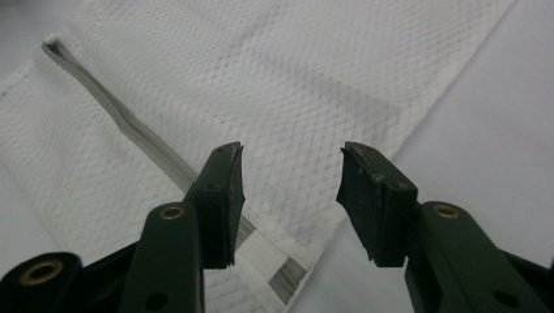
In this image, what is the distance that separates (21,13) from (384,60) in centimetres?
34.7

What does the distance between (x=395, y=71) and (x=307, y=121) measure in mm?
72

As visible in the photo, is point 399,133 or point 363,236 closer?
point 363,236

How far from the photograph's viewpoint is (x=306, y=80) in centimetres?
19.7

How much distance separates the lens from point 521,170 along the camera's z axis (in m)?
0.154

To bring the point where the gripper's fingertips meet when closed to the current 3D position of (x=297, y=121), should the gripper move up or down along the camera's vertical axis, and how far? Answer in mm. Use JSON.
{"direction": "up", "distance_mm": 29}

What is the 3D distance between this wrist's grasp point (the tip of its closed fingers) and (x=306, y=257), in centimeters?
5.7

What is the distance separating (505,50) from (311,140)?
0.148 metres

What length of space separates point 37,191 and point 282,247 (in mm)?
168

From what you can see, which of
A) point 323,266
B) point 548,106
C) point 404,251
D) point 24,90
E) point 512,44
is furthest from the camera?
point 24,90

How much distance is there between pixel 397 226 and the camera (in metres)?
0.074

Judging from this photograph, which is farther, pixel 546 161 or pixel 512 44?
pixel 512 44

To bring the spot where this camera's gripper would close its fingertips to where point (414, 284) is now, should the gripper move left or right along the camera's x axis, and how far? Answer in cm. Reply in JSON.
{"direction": "right", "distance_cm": 2.3}

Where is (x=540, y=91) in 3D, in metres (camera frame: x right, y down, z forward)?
(0.163, -0.040, 0.174)

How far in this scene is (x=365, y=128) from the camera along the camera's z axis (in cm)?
17.5

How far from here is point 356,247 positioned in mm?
146

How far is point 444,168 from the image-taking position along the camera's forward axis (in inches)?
6.31

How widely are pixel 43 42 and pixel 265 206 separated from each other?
251mm

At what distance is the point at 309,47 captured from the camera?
8.39 inches

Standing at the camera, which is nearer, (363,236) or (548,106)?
(363,236)

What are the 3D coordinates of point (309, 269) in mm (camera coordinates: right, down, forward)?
(16, 57, 144)

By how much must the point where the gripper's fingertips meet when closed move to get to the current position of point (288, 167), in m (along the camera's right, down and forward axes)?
(-0.002, 0.000, 0.056)

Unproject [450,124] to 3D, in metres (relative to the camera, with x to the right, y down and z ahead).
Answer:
(0.106, -0.019, 0.172)

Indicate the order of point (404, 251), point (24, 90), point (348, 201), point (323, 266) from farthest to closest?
point (24, 90) → point (323, 266) → point (348, 201) → point (404, 251)

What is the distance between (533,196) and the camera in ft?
0.485

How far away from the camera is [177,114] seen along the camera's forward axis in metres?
0.191
